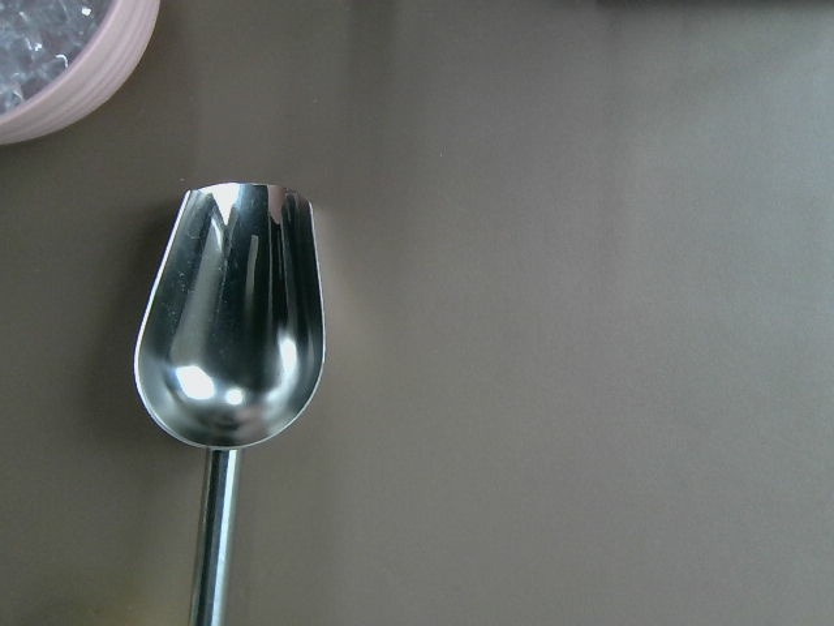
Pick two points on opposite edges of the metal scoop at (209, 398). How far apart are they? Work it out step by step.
Actual span ≈ 8.6 cm
Edge pixels: (134, 376), (292, 423)
Apparent span = √((292 − 134)² + (423 − 376)²) = 165 px
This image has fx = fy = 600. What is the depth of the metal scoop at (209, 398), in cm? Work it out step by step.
Distance from the camera = focal length × actual span ÷ apparent span = 600 × 8.6 ÷ 165 = 31.3 cm
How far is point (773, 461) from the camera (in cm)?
35.8
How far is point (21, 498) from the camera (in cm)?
35.7
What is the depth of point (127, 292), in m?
0.35
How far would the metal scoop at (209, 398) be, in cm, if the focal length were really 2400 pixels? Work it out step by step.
Distance from the camera = focal length × actual span ÷ apparent span = 2400 × 8.6 ÷ 165 = 125.1 cm
